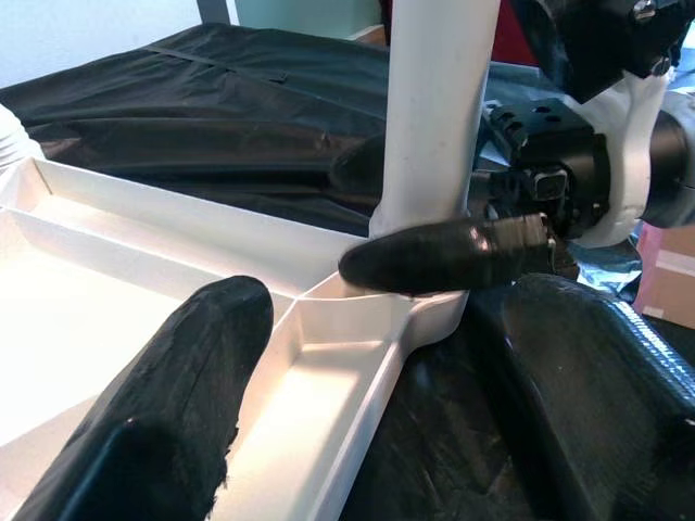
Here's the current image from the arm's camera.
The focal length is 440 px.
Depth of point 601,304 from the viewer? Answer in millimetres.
74 mm
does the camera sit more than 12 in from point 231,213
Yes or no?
No
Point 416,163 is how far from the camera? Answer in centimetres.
18.5 cm
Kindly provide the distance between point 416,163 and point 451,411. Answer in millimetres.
106 mm
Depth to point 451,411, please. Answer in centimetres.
18.8 cm
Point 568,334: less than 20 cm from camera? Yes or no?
Yes
